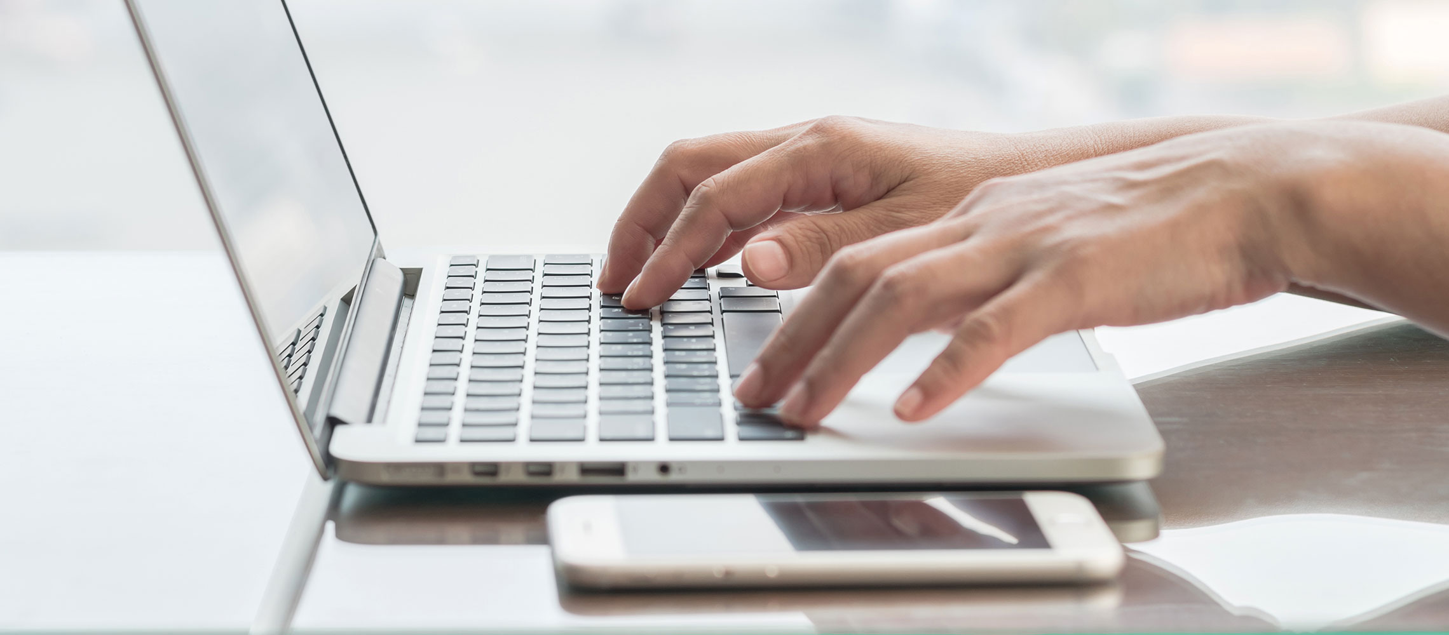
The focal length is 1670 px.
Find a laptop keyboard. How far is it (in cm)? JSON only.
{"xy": [590, 359], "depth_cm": 52.0}
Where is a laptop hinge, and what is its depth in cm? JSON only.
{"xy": [367, 346], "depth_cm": 52.5}
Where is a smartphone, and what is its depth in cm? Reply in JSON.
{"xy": [830, 540], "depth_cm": 42.8}
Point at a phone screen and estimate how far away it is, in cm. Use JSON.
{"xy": [825, 526], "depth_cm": 43.5}
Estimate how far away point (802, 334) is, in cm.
48.6
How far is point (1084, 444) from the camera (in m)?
0.465
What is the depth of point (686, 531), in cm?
43.2
